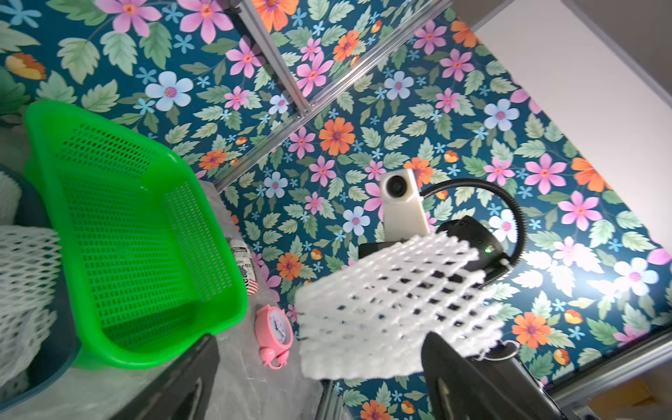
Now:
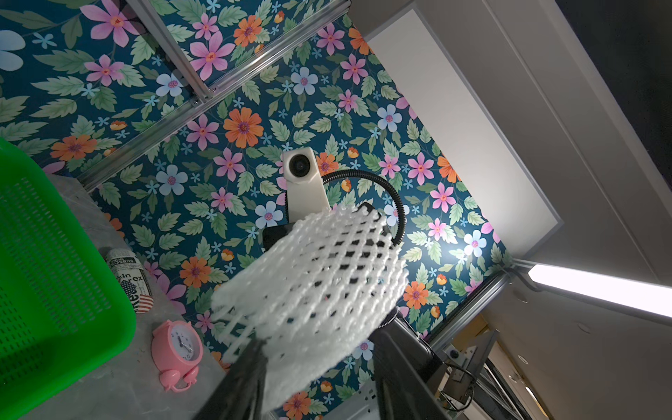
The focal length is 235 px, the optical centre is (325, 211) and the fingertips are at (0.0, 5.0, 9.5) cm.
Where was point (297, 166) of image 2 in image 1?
[394, 187]
